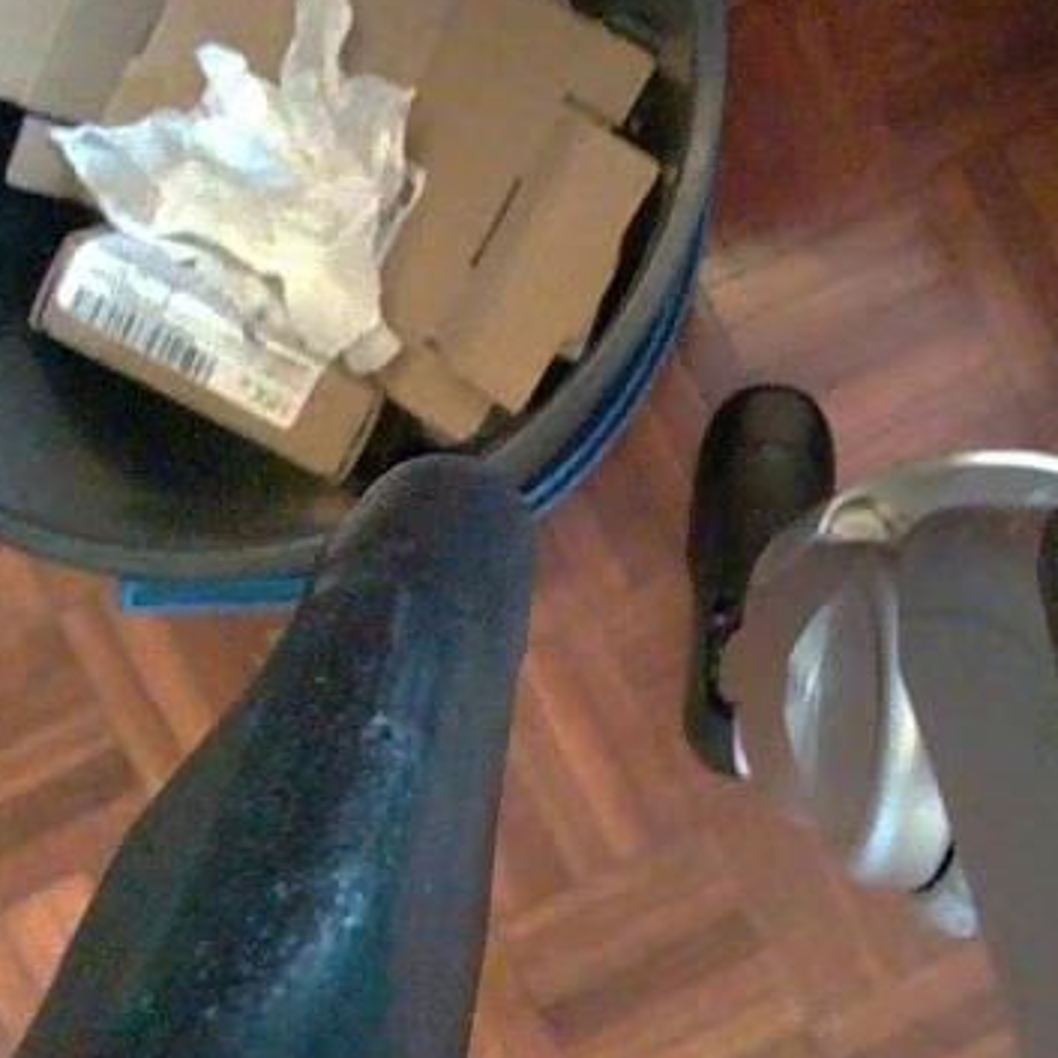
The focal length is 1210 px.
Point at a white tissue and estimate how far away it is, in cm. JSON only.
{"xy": [283, 190], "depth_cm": 47.1}
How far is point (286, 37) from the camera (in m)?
0.47
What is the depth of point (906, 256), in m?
0.64
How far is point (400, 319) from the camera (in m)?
0.47
